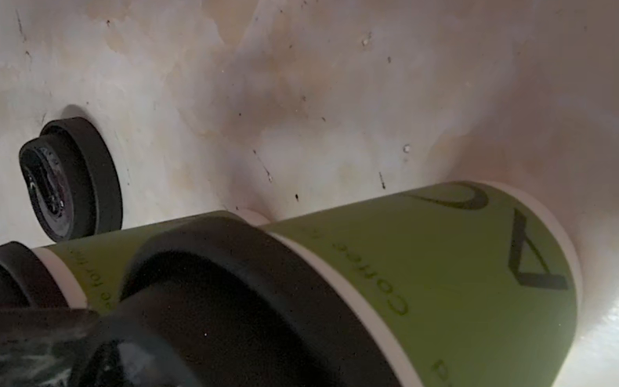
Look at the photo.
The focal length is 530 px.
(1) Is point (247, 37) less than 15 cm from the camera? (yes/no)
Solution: No
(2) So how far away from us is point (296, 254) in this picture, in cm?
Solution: 9.0 cm
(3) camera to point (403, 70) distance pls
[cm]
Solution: 18.4 cm
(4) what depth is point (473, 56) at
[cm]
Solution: 16.4 cm
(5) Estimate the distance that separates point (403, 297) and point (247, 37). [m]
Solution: 0.174 m
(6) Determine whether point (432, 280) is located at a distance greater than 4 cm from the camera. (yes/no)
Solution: Yes
